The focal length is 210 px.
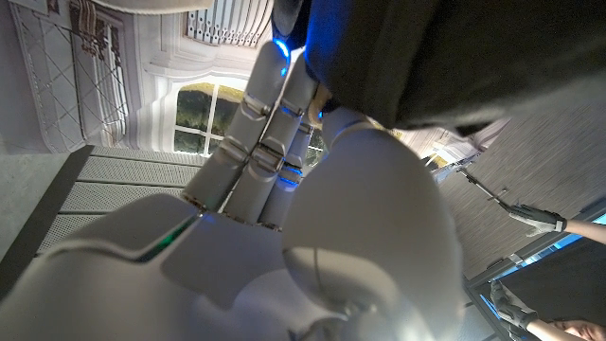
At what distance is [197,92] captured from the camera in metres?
0.513

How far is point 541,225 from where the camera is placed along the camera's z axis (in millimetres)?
1301

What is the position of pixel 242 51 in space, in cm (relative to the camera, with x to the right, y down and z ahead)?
(-11.6, -23.7, 43.6)

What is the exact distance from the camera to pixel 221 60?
1.415 feet

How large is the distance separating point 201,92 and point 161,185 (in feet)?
3.276

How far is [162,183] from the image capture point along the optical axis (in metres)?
1.290

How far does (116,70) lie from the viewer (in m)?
0.380

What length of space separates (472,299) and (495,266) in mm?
321

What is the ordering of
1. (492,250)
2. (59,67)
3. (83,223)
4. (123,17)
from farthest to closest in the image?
(492,250) → (83,223) → (59,67) → (123,17)

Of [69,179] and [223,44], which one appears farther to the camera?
[69,179]

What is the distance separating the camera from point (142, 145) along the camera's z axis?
21.05 inches

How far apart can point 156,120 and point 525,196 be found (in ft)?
7.310

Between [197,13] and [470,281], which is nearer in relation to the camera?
[197,13]

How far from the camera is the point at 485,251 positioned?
1665 millimetres

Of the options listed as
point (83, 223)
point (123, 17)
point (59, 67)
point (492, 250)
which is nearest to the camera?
point (123, 17)

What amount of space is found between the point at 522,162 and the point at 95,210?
271.1 centimetres

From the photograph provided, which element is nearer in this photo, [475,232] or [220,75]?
[220,75]

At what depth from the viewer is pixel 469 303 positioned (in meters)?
1.723

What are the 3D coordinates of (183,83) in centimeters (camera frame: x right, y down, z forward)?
(-24.5, -18.0, 44.6)

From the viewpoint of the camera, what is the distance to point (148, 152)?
4.600ft

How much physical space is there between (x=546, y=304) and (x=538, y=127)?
1.096m

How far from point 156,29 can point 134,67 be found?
0.080 m

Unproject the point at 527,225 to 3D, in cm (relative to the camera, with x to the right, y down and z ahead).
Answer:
(161.8, 32.9, 148.3)
